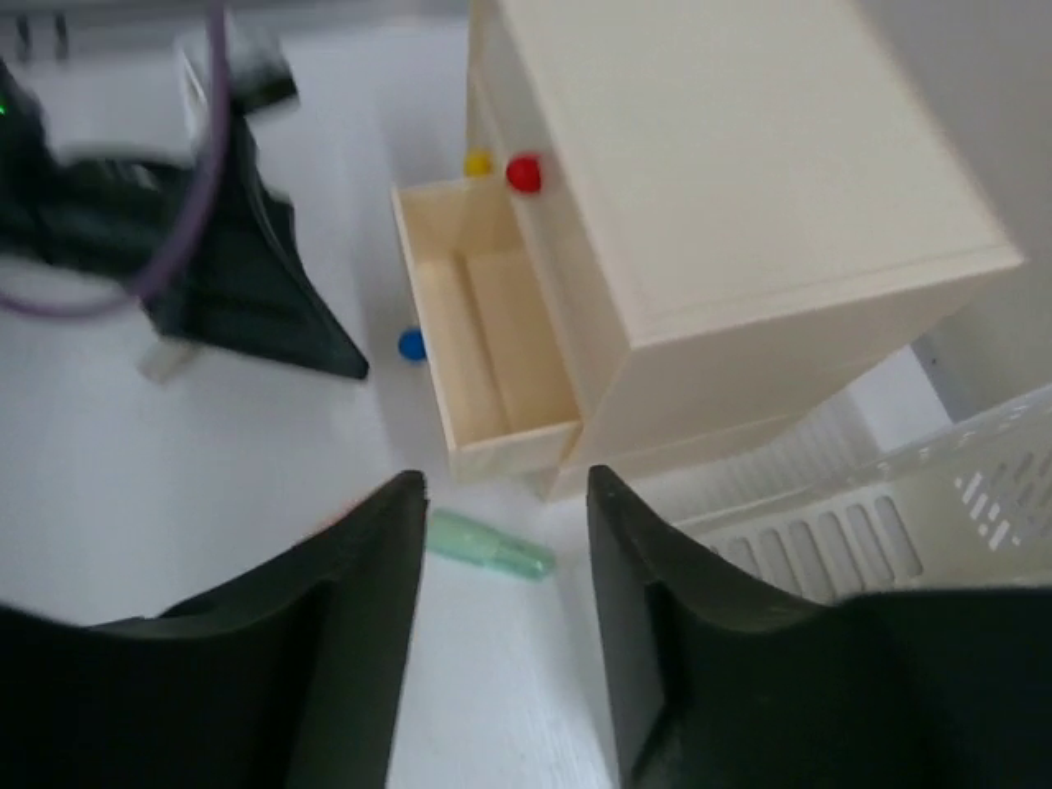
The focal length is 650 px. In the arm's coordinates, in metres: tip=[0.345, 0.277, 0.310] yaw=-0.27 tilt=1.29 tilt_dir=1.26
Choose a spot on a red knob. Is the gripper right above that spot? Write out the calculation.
Red knob: at (523, 168)
Going straight down, the gripper lands at: (455, 610)
Gap right in the image: about 0.016 m
Gap up in the image: about 0.167 m
Image right, in the arm's axes = (cos(yaw), sin(yaw)) = (cos(-0.27), sin(-0.27)) = (0.964, -0.267)
Image up, in the arm's axes = (-sin(yaw), cos(yaw)) = (0.267, 0.964)
Move = gap right * image right + gap up * image up = 0.016 * (0.964, -0.267) + 0.167 * (0.267, 0.964) = (0.060, 0.157) m
Target = tip + move = (0.345, 0.277) + (0.060, 0.157) = (0.405, 0.434) m
Length of the move = sqrt(0.060^2 + 0.157^2) = 0.168 m
Lined up (within 0.02 m)? 0.168 >= 0.02, so no
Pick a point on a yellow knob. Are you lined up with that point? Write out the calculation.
Yellow knob: at (477, 163)
Going straight down, the gripper lands at: (455, 610)
Gap right in the image: about 0.000 m
Gap up in the image: about 0.245 m
Image right, in the arm's axes = (cos(yaw), sin(yaw)) = (cos(-0.27), sin(-0.27)) = (0.964, -0.267)
Image up, in the arm's axes = (-sin(yaw), cos(yaw)) = (0.267, 0.964)
Move = gap right * image right + gap up * image up = 0.000 * (0.964, -0.267) + 0.245 * (0.267, 0.964) = (0.065, 0.236) m
Target = tip + move = (0.345, 0.277) + (0.065, 0.236) = (0.410, 0.513) m
Length of the move = sqrt(0.065^2 + 0.236^2) = 0.245 m
Lined up (within 0.02 m)? 0.245 >= 0.02, so no
